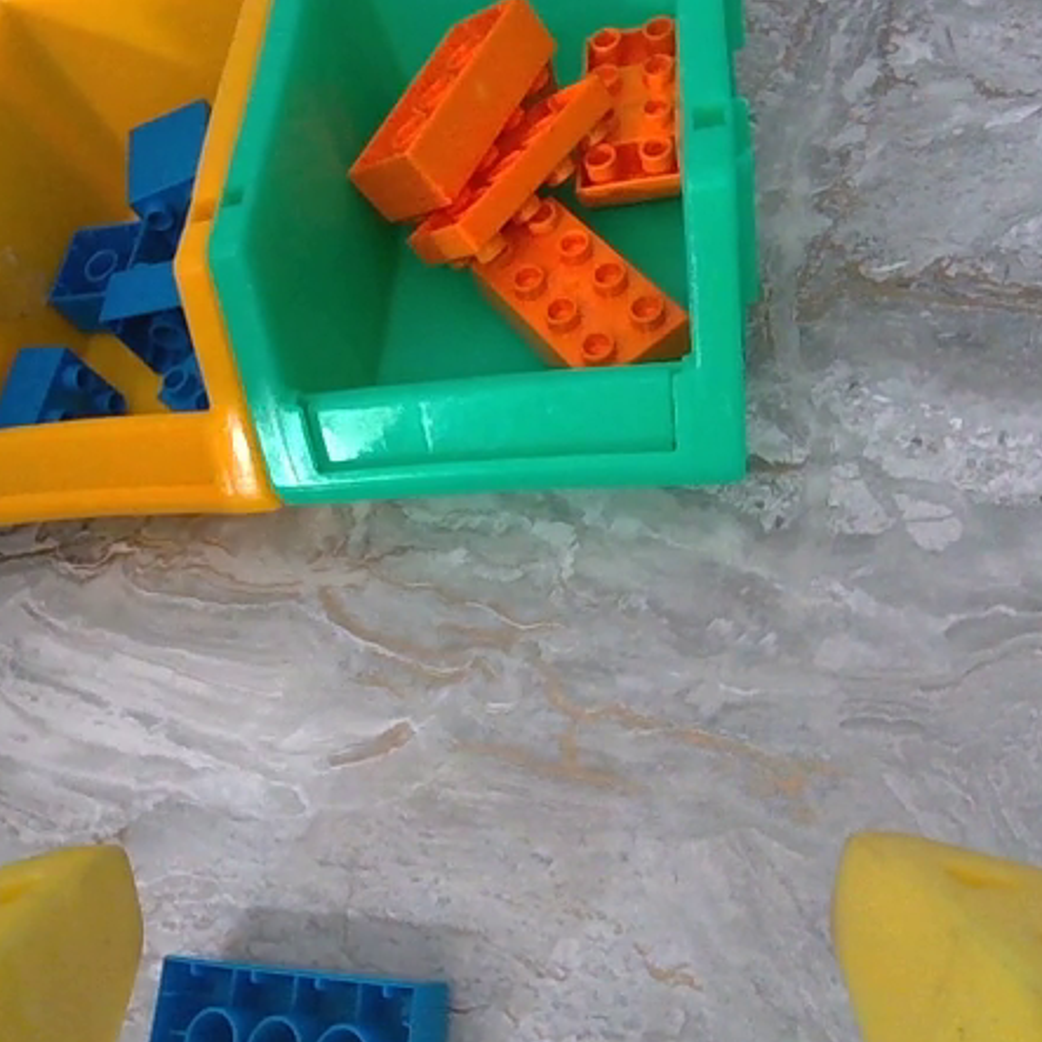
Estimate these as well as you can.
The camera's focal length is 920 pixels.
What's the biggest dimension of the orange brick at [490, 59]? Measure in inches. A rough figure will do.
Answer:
3 inches.
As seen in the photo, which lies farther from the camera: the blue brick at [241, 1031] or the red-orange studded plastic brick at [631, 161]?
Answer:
The red-orange studded plastic brick.
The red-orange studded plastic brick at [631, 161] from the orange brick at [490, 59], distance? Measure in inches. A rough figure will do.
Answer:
2 inches.
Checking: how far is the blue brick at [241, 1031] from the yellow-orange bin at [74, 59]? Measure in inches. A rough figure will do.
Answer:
12 inches.
